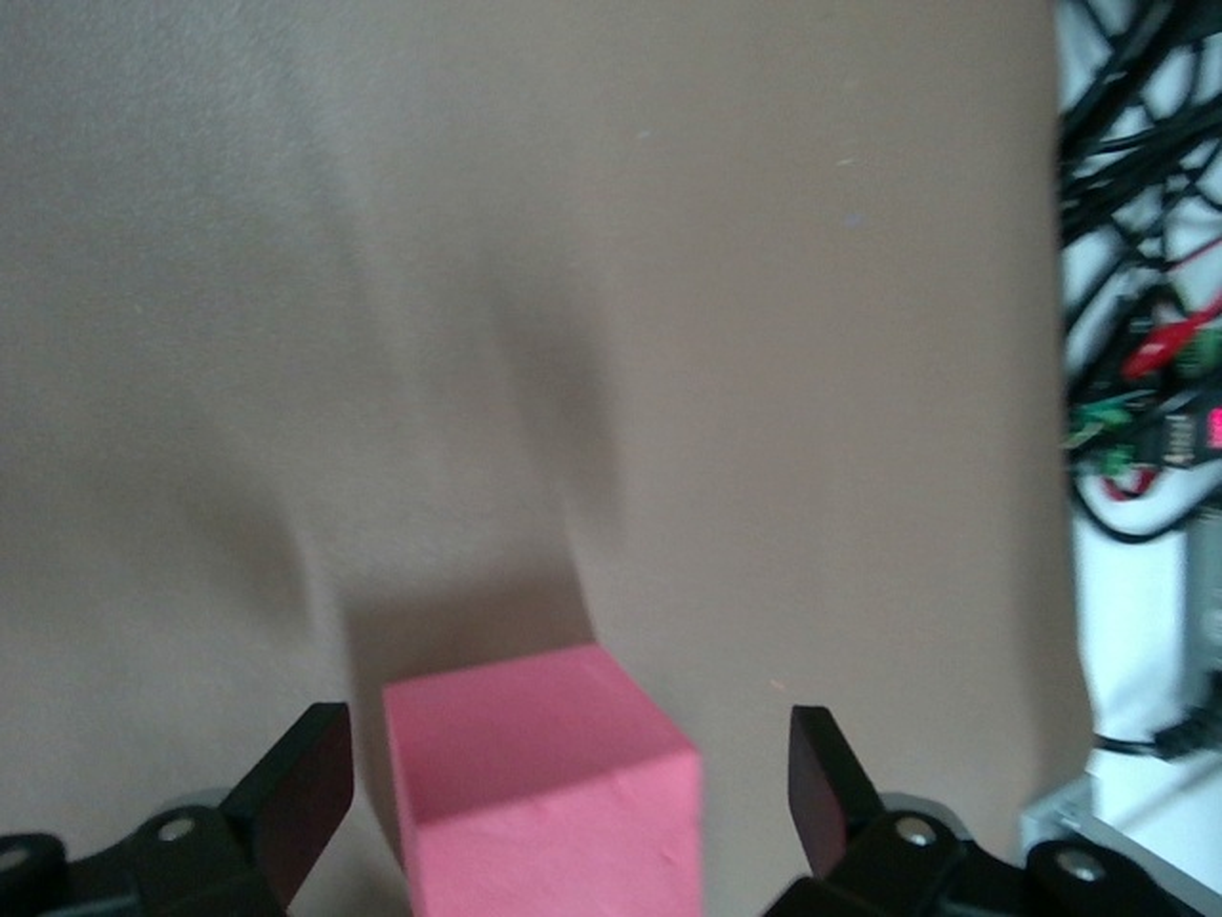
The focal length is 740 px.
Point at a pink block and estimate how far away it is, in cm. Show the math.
Pixel: (548, 784)
Edge pixels: (396, 780), (699, 780)
Size in the image = 699 - 396 = 303 px
True size ≈ 6.3 cm
Distance from the camera = focal length × true size / size in the image = 740 × 6.3 / 303 = 15.4 cm
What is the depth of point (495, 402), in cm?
18.7
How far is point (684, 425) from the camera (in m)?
0.209
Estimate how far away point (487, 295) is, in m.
0.182
